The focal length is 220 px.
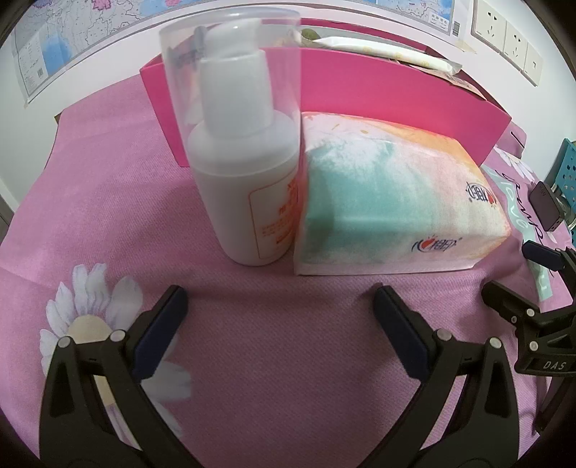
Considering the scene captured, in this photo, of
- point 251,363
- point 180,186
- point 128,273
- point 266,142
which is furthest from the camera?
point 180,186

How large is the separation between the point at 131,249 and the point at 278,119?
12.3 centimetres

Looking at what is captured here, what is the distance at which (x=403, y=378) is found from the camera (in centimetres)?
7.9

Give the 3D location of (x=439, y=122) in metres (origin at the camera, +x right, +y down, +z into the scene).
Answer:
(0.109, -0.071, 0.110)

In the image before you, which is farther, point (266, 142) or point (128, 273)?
point (128, 273)

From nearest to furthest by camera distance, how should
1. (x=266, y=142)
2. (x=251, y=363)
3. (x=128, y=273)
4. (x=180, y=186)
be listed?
1. (x=266, y=142)
2. (x=251, y=363)
3. (x=128, y=273)
4. (x=180, y=186)

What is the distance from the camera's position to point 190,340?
0.093 metres

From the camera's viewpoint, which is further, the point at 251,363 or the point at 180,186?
the point at 180,186

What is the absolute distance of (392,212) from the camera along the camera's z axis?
7.3 cm

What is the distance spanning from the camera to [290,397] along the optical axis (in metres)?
0.079

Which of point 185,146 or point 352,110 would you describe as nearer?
point 185,146

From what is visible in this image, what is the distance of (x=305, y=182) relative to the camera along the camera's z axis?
85mm

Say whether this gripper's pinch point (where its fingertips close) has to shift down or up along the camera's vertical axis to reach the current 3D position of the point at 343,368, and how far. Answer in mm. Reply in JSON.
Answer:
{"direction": "down", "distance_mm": 33}

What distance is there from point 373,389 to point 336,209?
0.290ft

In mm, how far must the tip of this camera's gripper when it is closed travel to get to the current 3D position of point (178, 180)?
110

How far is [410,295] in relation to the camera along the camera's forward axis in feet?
0.345

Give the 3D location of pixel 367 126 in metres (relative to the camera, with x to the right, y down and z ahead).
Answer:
(0.047, -0.053, 0.104)

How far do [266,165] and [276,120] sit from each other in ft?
0.052

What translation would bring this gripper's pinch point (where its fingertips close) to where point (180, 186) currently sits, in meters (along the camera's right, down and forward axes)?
(-0.076, -0.065, 0.025)

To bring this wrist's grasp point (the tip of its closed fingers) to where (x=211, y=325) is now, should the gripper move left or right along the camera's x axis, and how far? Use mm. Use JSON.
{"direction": "left", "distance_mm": 34}

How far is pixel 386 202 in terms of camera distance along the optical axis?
0.075 meters

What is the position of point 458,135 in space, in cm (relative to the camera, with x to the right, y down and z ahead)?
(13.3, -6.8, 11.5)

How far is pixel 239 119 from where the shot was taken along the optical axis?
0.061 m

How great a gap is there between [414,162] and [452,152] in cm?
4.9

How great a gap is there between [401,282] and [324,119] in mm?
100

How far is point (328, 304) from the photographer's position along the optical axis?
105mm

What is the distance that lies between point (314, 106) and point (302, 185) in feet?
0.197
